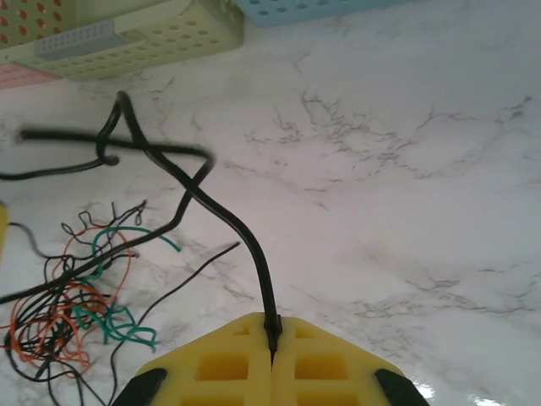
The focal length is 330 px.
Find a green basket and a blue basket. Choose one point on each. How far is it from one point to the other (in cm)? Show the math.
Green basket: pixel (119, 37), depth ≈ 22.6 cm
Blue basket: pixel (267, 13), depth ≈ 24.3 cm
Difference in the image plane ≈ 10.4 cm
Depth difference = 24.3 − 22.6 = 1.7 cm
Distance = √(difference in the image plane² + depth difference²) = √(10.4² + 1.7²) = 10.5 cm
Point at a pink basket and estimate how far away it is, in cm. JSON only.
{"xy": [15, 75], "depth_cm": 34.1}
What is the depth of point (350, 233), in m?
0.244
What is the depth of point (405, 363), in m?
0.229
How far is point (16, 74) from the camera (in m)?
0.334
